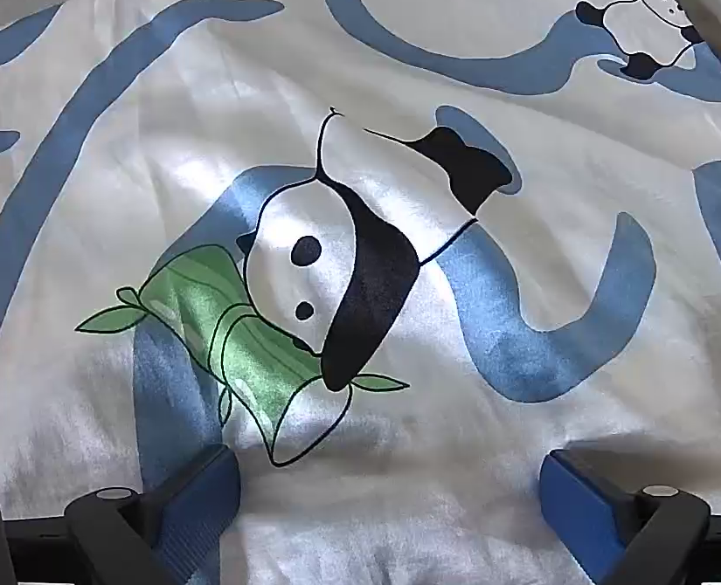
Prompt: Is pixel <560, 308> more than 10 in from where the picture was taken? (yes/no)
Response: No

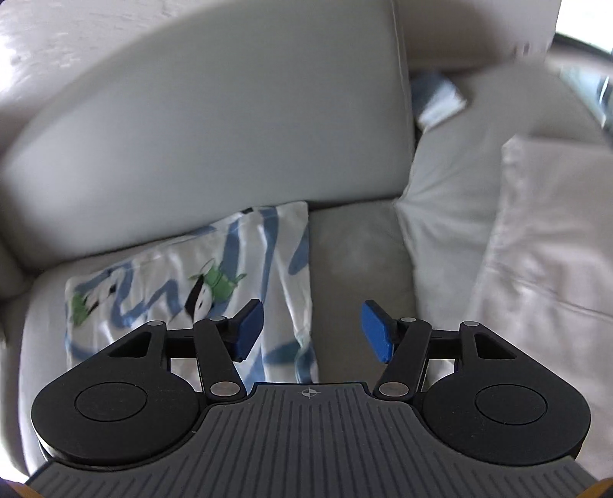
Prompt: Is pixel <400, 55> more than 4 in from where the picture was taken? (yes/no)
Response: Yes

